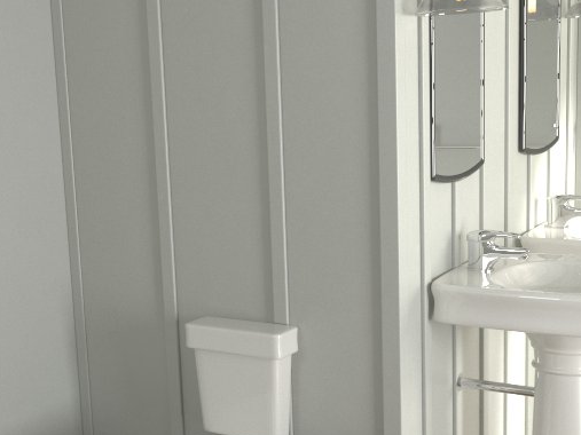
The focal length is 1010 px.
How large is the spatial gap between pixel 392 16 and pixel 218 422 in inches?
50.2

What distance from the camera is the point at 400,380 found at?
2843mm

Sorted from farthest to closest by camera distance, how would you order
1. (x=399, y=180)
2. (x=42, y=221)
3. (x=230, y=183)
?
(x=42, y=221) → (x=230, y=183) → (x=399, y=180)

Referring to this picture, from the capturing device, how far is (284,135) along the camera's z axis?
2.92 meters

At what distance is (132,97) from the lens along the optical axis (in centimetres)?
315

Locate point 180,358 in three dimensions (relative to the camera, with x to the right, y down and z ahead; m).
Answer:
(-0.35, 0.45, 3.22)

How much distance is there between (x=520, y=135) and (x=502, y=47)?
34 cm

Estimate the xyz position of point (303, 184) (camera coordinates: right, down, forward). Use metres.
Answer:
(0.03, -0.09, 2.91)

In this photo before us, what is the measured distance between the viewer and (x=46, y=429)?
330 centimetres

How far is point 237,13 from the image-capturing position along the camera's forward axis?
293 cm

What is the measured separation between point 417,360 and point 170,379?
2.61 ft

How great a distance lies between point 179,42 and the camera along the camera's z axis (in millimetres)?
3042

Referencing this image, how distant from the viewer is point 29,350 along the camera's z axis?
3.21 m

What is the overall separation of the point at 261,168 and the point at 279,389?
640 mm

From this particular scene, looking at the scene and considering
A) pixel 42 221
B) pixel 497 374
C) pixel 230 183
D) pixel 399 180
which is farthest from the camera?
pixel 497 374

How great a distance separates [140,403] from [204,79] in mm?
1101

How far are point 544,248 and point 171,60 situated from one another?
1449 mm

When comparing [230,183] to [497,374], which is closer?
[230,183]

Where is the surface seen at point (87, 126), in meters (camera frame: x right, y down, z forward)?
(-0.66, -0.30, 3.26)

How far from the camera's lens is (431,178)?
295cm

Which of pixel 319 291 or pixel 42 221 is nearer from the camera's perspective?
pixel 319 291

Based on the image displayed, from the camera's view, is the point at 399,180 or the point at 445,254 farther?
the point at 445,254

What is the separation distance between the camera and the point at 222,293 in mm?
3098
